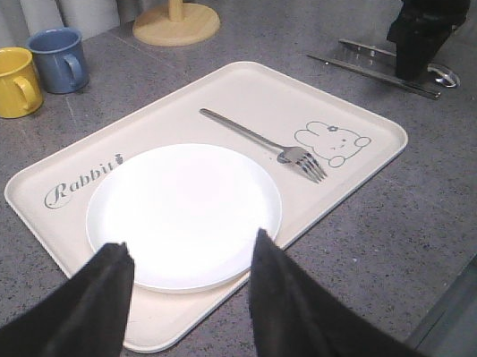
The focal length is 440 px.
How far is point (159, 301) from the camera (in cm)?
36.0
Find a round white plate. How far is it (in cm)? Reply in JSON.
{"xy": [187, 205], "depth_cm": 43.3}
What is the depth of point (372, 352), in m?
0.071
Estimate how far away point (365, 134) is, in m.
0.500
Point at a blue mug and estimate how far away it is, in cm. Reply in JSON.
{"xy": [56, 48], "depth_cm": 61.9}
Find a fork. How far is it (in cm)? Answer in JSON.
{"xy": [296, 156], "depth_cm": 48.0}
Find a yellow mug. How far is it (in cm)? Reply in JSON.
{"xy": [4, 71], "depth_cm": 58.4}
